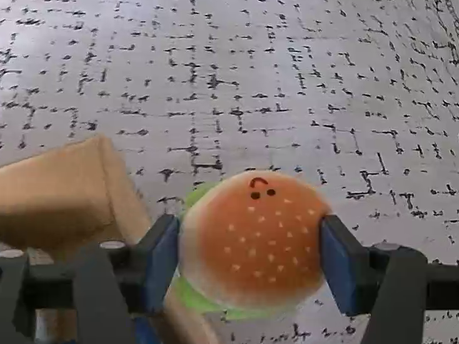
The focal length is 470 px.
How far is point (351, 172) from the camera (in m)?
0.378
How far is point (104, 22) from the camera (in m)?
0.460
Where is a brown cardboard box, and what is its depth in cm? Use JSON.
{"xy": [66, 197], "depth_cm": 25.6}
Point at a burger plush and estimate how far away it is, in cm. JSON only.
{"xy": [250, 231], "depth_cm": 13.8}
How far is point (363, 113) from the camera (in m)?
0.427
